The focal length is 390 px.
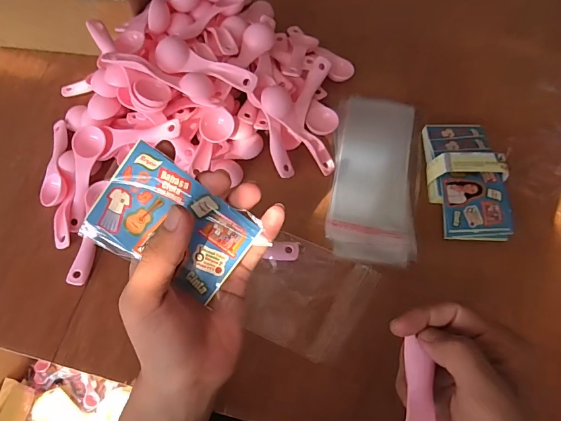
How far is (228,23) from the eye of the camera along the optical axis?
45.5cm

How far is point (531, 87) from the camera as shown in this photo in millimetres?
510

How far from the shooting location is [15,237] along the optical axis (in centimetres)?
37.3

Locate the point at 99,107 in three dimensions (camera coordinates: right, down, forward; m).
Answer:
(-0.197, -0.111, 0.410)

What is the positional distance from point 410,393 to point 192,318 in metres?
0.139

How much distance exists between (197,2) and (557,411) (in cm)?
54.9

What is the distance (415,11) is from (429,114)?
0.611ft

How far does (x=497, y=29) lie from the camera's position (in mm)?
559

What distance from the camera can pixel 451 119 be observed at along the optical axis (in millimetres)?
496

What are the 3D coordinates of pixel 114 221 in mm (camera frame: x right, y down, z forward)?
(-100, 7, 222)

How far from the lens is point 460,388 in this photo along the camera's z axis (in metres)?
0.219

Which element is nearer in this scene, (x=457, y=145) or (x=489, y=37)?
(x=457, y=145)

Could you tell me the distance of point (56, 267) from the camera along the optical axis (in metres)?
0.363

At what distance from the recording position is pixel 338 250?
0.397m

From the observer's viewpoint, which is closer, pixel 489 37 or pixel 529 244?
pixel 529 244

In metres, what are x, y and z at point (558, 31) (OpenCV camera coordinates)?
(0.355, -0.228, 0.570)

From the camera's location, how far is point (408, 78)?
526mm

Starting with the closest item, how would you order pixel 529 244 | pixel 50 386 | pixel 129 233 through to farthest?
pixel 129 233, pixel 529 244, pixel 50 386

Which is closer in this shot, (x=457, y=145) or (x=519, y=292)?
(x=519, y=292)

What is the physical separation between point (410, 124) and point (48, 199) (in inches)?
16.22

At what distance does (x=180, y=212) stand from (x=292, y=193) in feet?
0.780

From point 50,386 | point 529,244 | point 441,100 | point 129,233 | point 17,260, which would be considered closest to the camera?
point 129,233

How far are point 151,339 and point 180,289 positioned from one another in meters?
0.033
